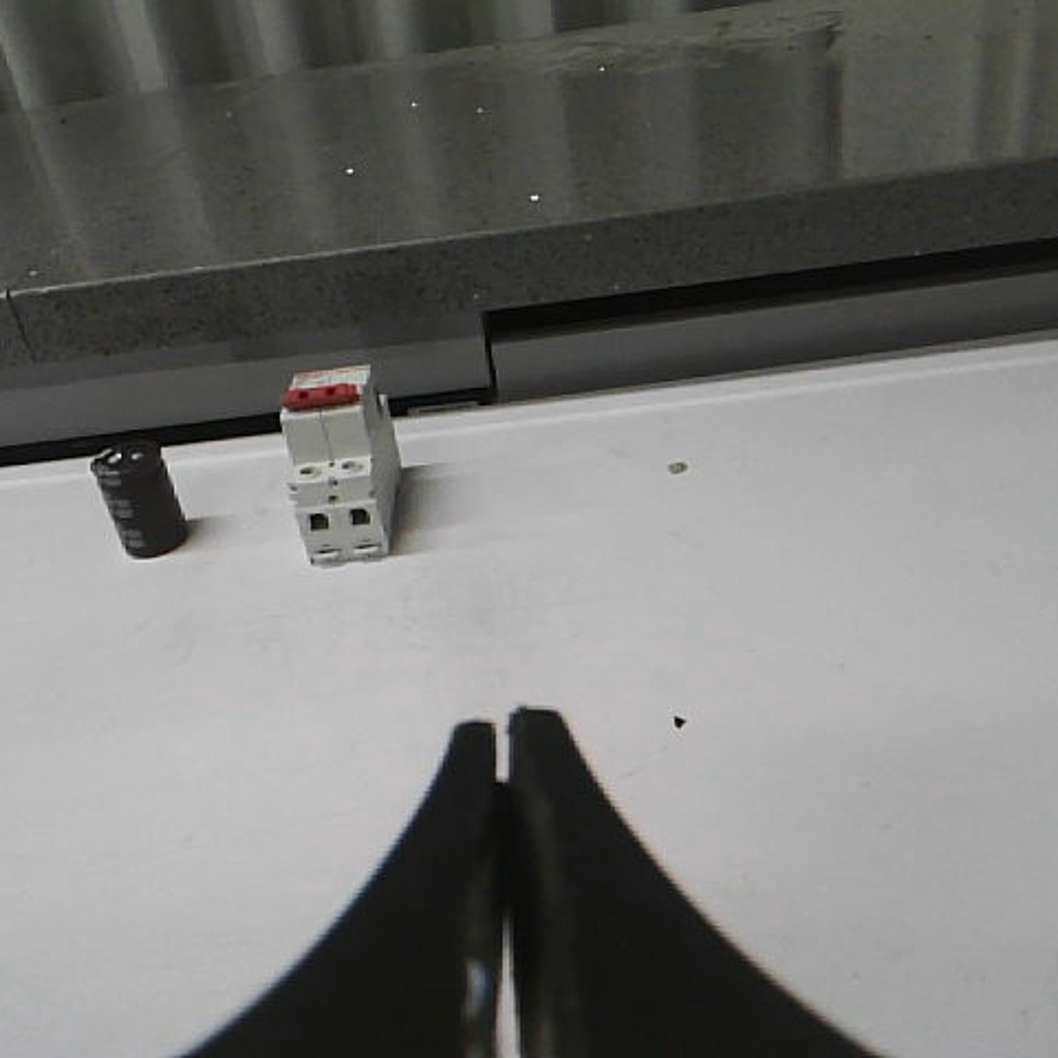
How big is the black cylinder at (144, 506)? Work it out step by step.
True span ≈ 5.2 cm
Edges: (120, 444), (162, 552)
Span in the image = √((162 − 120)² + (552 − 444)²) = 116 px
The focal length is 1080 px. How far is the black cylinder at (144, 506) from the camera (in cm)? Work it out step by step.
Distance = focal length × true span / span in the image = 1080 × 5.2 / 116 = 48.4 cm
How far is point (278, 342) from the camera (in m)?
0.559
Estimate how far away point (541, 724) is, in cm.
10.8
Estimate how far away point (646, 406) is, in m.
0.548
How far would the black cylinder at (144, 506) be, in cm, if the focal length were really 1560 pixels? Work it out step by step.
Distance = focal length × true span / span in the image = 1560 × 5.2 / 116 = 69.9 cm
